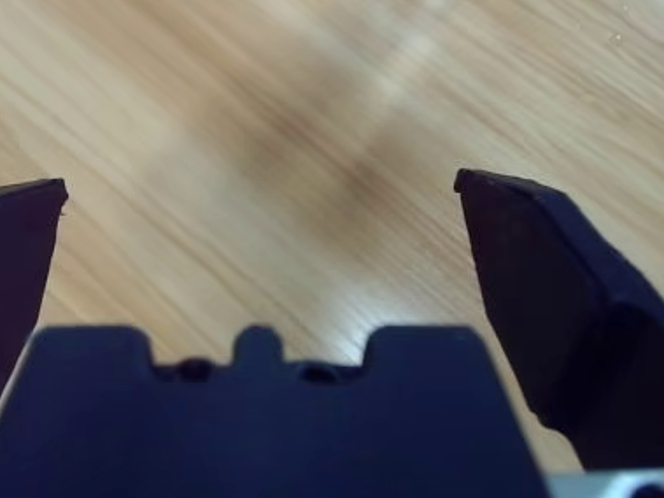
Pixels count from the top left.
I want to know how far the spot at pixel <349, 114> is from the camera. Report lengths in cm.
27.0

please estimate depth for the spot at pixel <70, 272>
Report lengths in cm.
26.2

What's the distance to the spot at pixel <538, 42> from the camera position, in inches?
10.8

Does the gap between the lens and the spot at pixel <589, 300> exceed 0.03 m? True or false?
True.

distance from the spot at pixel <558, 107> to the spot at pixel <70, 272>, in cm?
26.3

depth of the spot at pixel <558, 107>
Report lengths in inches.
10.7

